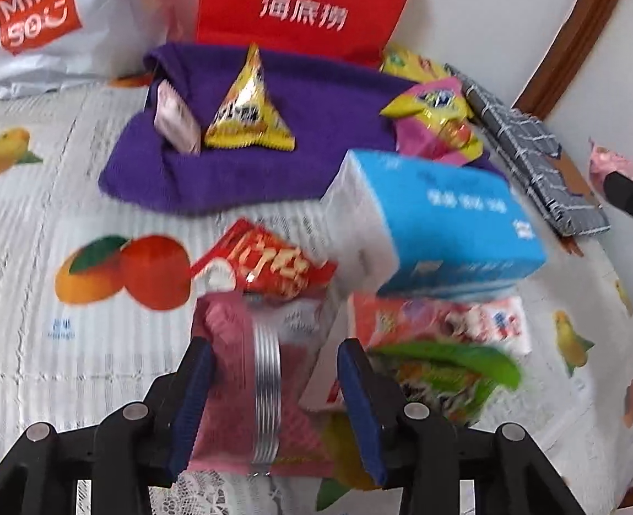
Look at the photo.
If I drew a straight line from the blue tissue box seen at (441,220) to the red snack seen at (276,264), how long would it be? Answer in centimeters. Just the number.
9.7
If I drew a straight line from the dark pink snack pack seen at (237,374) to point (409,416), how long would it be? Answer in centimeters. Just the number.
6.5
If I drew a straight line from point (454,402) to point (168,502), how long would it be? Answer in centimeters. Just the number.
13.4
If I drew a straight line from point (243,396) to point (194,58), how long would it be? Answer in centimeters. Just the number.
33.2
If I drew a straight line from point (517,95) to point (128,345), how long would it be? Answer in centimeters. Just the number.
81.7
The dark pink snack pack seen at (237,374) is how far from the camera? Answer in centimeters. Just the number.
11.5
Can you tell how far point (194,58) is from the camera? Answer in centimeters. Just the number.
29.4
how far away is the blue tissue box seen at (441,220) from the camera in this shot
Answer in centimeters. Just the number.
18.5
